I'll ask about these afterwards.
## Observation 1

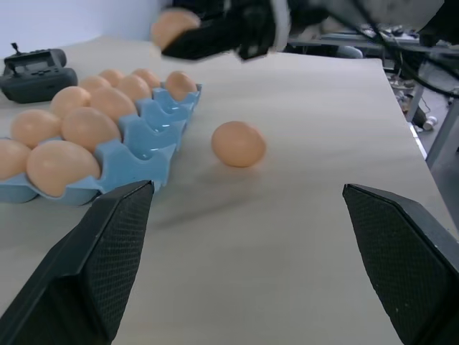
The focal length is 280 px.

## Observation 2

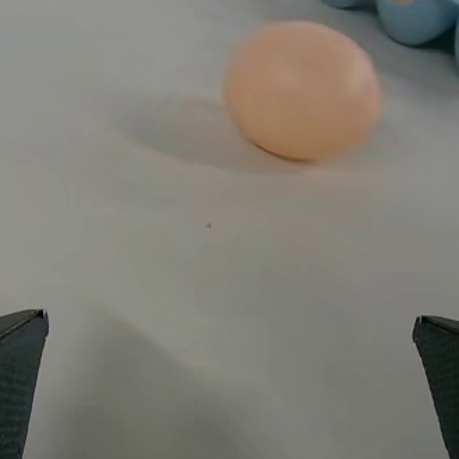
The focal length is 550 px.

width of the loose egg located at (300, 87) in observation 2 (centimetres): 5.0
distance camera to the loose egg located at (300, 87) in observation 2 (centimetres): 16.6
